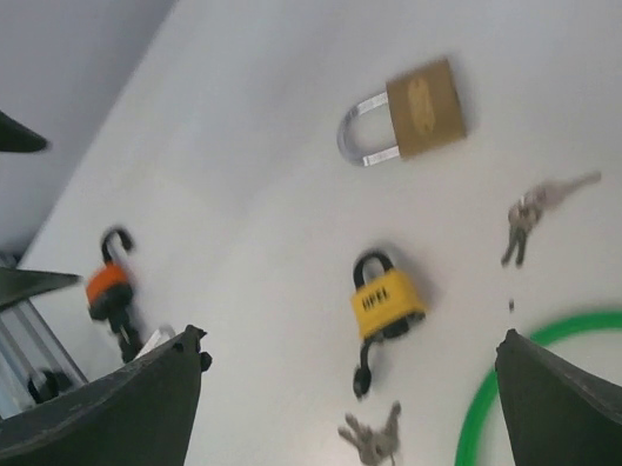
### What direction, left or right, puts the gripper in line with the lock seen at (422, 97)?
right

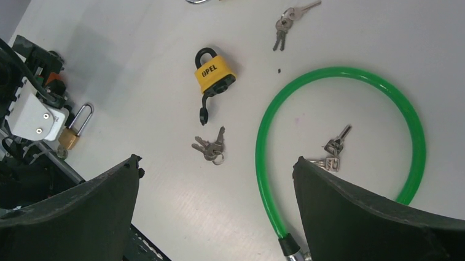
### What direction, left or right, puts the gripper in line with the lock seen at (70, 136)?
left

